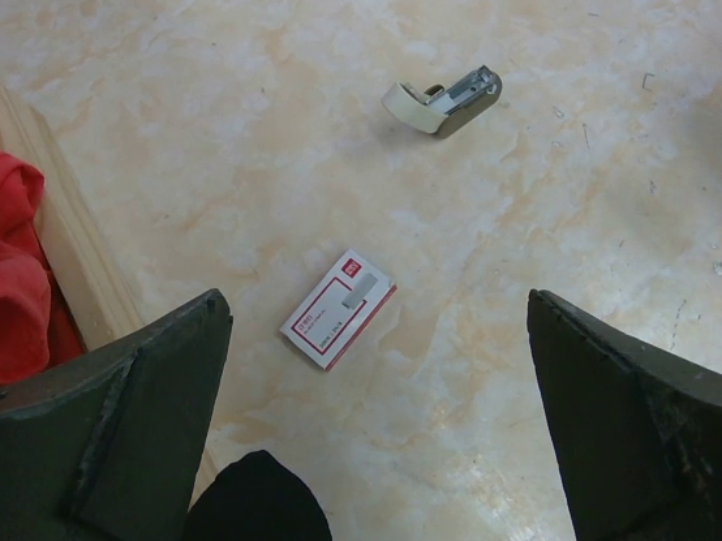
By how much, and which way, is the red-and-white box located at (352,291) off to the side of the gripper? Answer in a sentence.
=> The left/right gap between the gripper fingers and the red-and-white box located at (352,291) measures 1.6 cm to the left.
How far forward, along the gripper's axis, is the red-and-white box located at (352,291) from the tips of the jaws? Answer in a sentence.
=> In the gripper's forward direction, the gap from the tips to the red-and-white box located at (352,291) measures 9.8 cm.
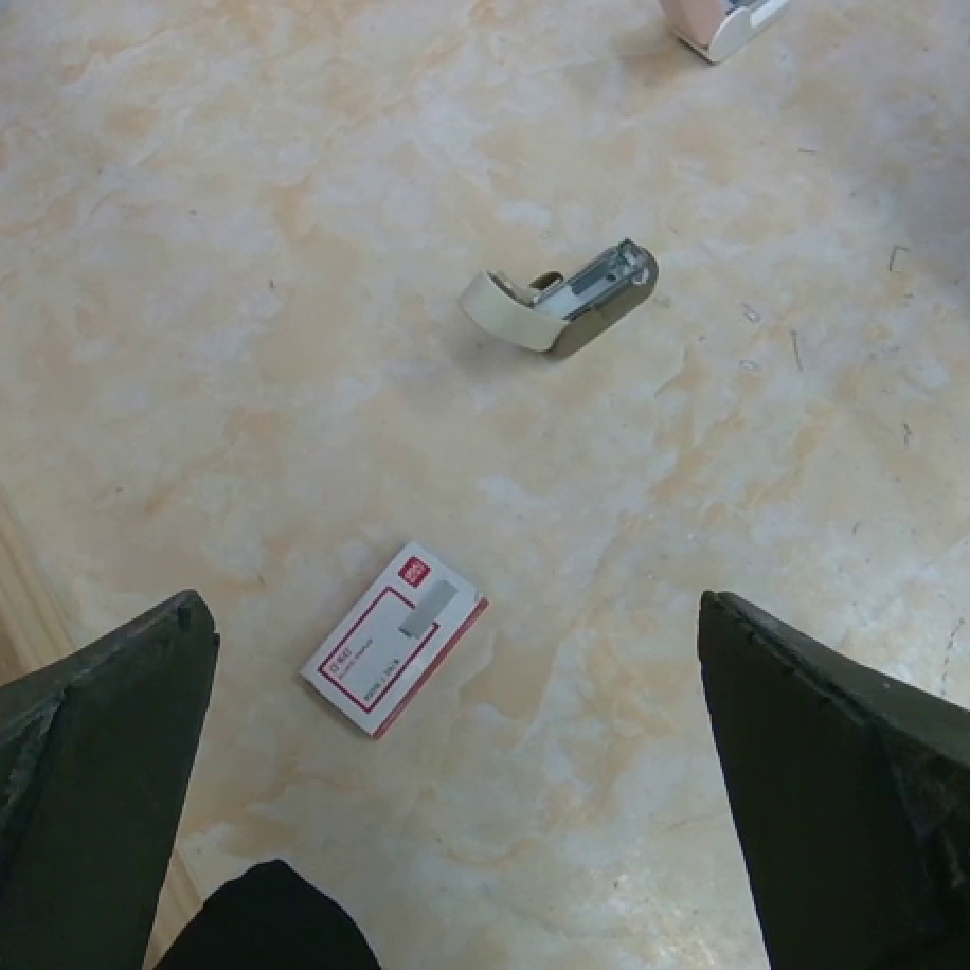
By how much, and which way, is the red-and-white box located at (409,619) off to the side of the gripper? Answer in a sentence.
=> The left/right gap between the gripper fingers and the red-and-white box located at (409,619) measures 1.8 cm to the left.
How far forward, along the gripper's axis, is the red-and-white box located at (409,619) from the tips of the jaws? Answer in a sentence.
=> In the gripper's forward direction, the gap from the tips to the red-and-white box located at (409,619) measures 9.1 cm.
